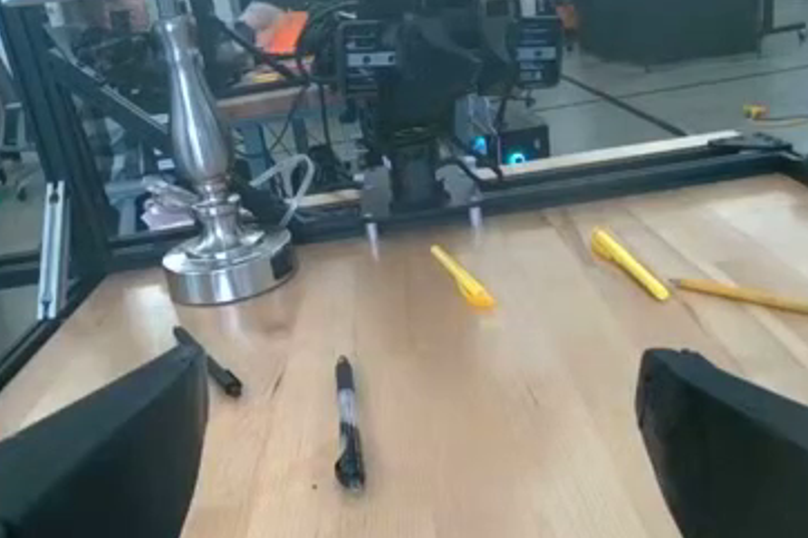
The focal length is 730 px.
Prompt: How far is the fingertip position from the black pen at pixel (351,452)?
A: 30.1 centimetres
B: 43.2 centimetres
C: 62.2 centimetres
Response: A

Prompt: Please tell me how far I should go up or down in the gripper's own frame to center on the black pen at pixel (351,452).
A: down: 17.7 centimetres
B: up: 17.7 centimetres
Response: A

